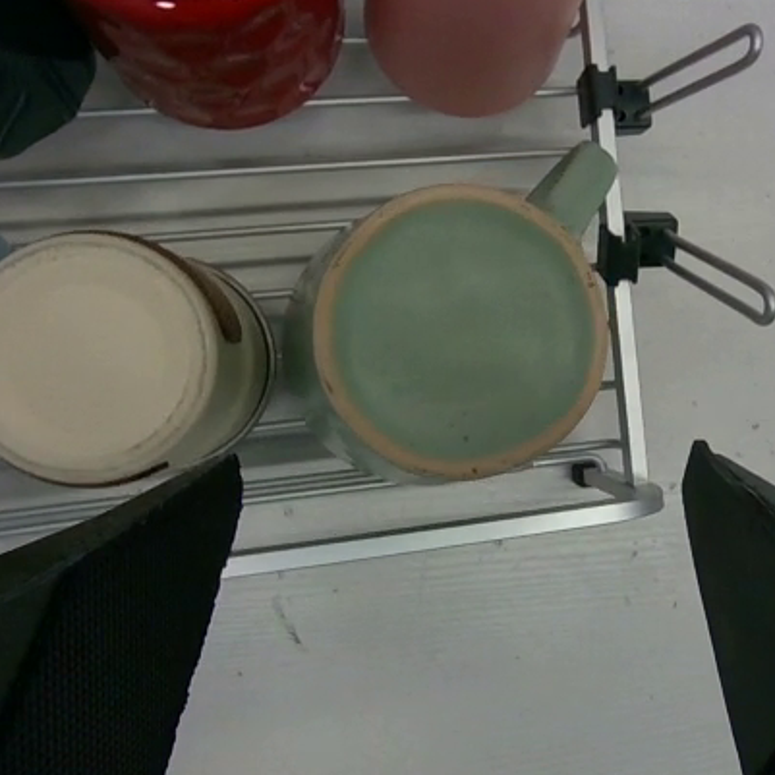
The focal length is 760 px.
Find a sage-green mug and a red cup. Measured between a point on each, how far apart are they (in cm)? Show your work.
Sage-green mug: at (445, 325), depth ≈ 18.0 cm
Red cup: at (209, 2), depth ≈ 19.5 cm
Gap in the image plane ≈ 10.6 cm
Depth gap = 19.5 − 18.0 = 1.5 cm
Total distance = √(gap in the image plane² + depth gap²) = √(10.6² + 1.5²) = 10.7 cm
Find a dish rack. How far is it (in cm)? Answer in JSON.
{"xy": [248, 201], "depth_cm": 32.1}
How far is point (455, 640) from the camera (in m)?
0.338
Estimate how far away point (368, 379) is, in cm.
17.6
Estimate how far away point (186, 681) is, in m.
0.130
